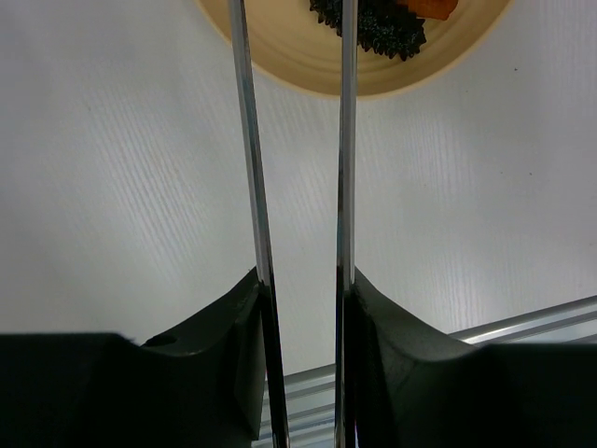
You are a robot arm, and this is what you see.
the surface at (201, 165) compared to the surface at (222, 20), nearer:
The surface at (222, 20)
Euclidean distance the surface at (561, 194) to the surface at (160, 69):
30.6 centimeters
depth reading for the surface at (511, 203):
28.3 centimeters
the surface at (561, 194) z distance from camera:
28.3 centimeters
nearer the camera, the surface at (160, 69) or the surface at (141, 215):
The surface at (160, 69)
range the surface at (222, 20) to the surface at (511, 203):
24.4 centimeters
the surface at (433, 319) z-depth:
33.0 centimeters
